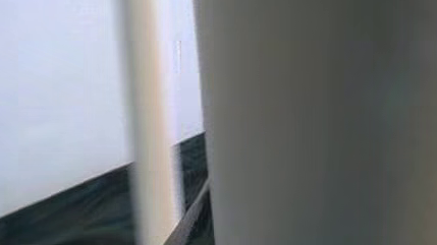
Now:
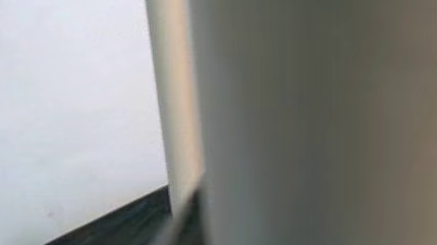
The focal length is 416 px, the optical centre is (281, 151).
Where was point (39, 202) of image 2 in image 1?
out of view
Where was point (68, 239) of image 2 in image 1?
[18, 216]
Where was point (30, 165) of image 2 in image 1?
out of view
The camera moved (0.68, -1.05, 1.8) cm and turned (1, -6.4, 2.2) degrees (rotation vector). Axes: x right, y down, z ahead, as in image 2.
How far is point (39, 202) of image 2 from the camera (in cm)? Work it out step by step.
Same point in image 1: out of view, so can't triangulate
Estimated depth ~ 47.7 cm
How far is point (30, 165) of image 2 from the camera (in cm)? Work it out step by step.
Same point in image 1: out of view, so can't triangulate
Estimated depth ~ 46.1 cm
